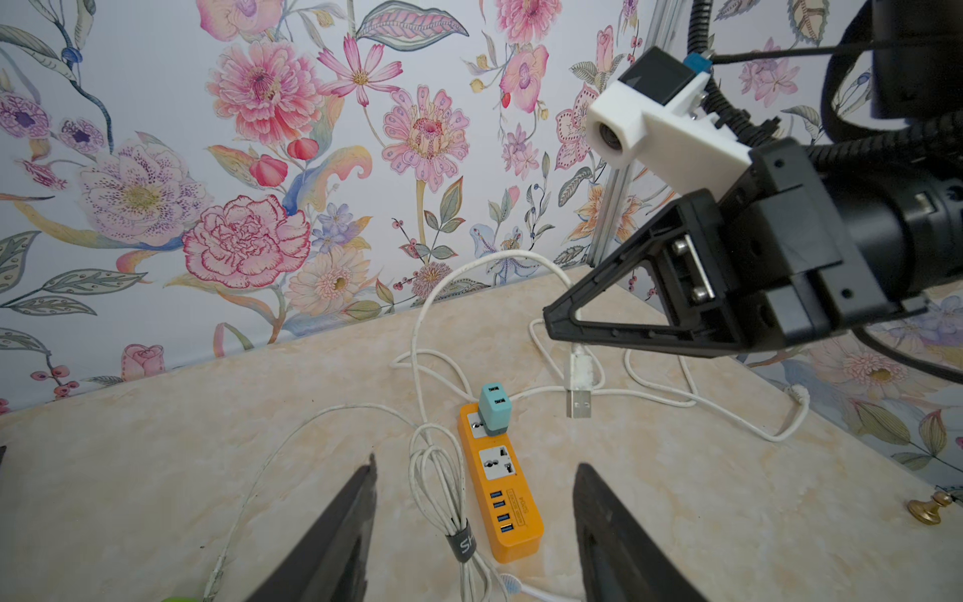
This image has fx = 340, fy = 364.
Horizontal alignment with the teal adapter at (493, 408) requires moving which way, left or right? Right, that's it.
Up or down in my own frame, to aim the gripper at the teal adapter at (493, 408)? You'd move down.
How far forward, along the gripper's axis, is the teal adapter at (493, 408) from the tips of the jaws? Around 22.5 cm to go.
